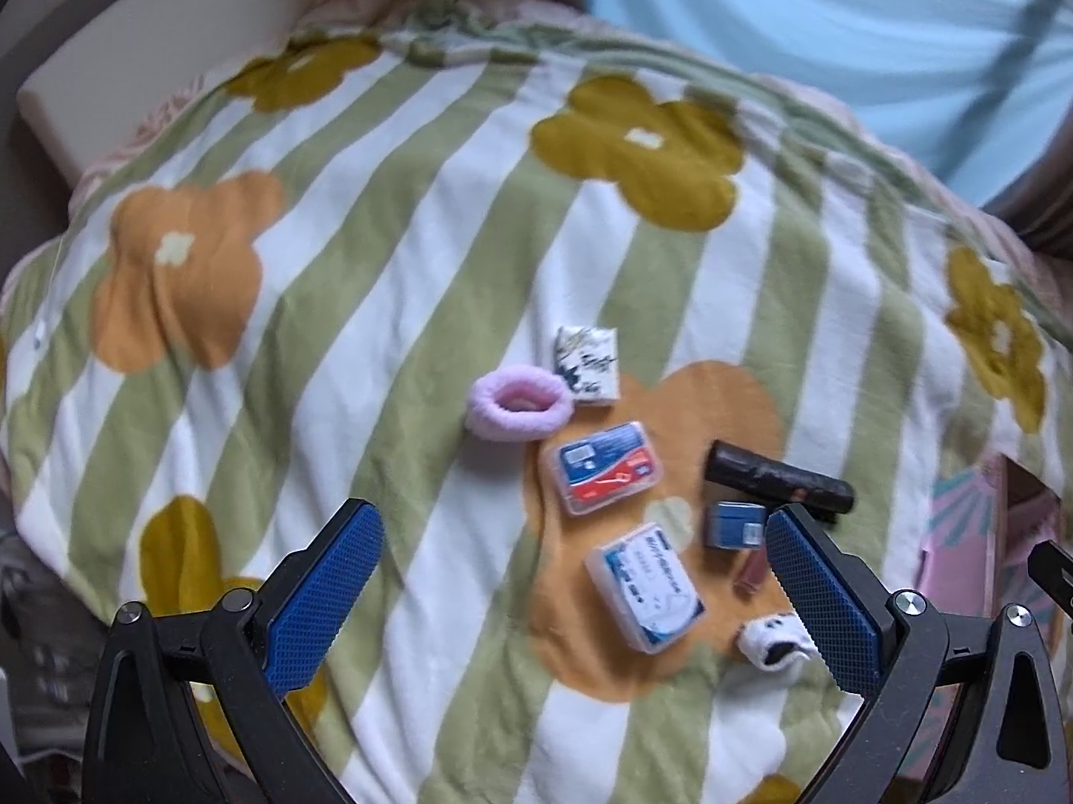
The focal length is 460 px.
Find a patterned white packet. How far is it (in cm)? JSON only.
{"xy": [587, 362], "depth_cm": 36.4}
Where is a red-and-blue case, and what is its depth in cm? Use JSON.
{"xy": [610, 464], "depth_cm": 33.2}
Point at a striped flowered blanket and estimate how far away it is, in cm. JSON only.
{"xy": [399, 278], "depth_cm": 38.4}
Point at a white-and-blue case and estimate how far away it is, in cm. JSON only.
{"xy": [645, 585], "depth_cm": 29.1}
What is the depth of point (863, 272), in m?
0.42
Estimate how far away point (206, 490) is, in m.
0.30
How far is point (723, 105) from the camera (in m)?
0.51
